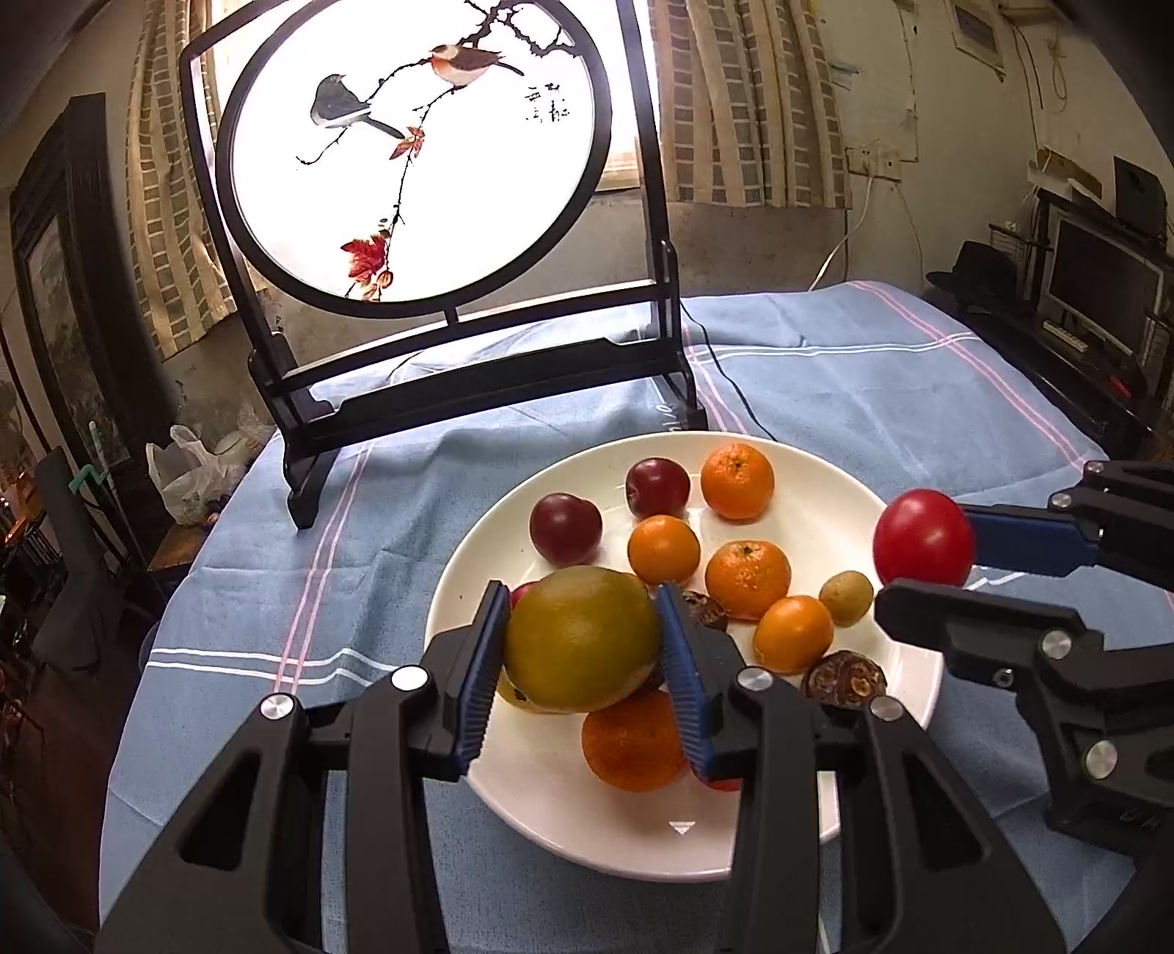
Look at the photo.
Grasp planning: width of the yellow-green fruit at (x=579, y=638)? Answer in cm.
4 cm wide.
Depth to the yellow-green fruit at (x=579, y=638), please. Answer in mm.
97 mm, roughly.
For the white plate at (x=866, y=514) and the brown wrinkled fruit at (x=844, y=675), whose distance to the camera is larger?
Probably the white plate.
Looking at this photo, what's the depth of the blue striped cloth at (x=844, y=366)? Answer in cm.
The blue striped cloth at (x=844, y=366) sits about 40 cm away.
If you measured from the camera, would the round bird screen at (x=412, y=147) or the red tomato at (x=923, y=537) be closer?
The red tomato is nearer.
